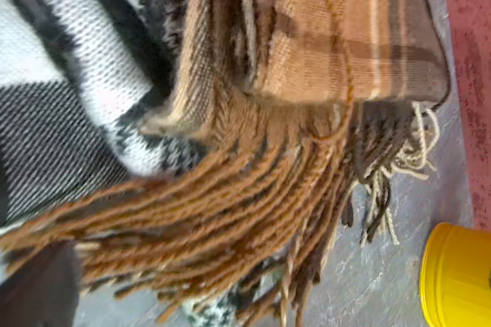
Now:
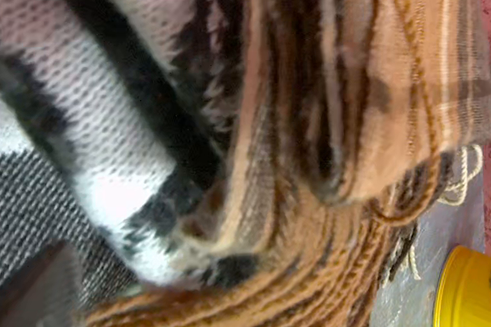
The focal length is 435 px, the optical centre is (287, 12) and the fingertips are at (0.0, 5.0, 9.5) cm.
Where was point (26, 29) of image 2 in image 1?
out of view
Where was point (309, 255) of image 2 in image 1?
[246, 144]
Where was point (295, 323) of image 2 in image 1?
[249, 214]
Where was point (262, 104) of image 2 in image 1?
[202, 29]
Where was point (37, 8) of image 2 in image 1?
out of view
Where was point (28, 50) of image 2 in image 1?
out of view
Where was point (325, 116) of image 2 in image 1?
[245, 37]
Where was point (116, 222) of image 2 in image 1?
[110, 121]
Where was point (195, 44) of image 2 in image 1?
out of view
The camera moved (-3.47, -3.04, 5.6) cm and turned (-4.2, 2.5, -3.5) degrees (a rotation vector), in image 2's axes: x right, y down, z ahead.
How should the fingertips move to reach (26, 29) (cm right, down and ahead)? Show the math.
Match in image 1: out of view, so can't triangulate
Depth by eye ~ 9.5 cm
Right of the camera = (x - centre x) * depth / focal length = (26 - 287) * 9.5 / 435 = -5.7 cm
Down from the camera = (y - centre y) * depth / focal length = (29 - 12) * 9.5 / 435 = 0.4 cm
From the fingertips = (right, down, depth) - fingertips = (-5.7, 0.4, 9.5) - (0.0, 5.0, 9.5) = (-5.7, -4.6, 0.0) cm
Between the fingers? no
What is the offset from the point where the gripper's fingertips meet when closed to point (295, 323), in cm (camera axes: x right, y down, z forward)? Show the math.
Match in image 1: (249, 214)
Lens distortion: small
Without the rotation = (249, 214) rotated by (4.2, -2.5, 3.5) degrees = (220, 174)
Parallax in y = 174 - 323 = -149 px
Pixels from centre = 174 - 12 = 162 px
Depth = (focal length * move down - pixels from centre * move ahead) / parallax = (435 * (-3.04) - 162 * 5.6) / (-149) = (-1322.4 - 907.2) / (-149) = -2229.6 / (-149) = 15.0 cm
Right of the camera ~ 0.3 cm
Down from the camera ~ 10.1 cm
From the fingertips = (right, down, depth) - fingertips = (0.3, 10.1, 15.0) - (0.0, 5.0, 9.5) = (0.3, 5.1, 5.5) cm
Between the fingers? no
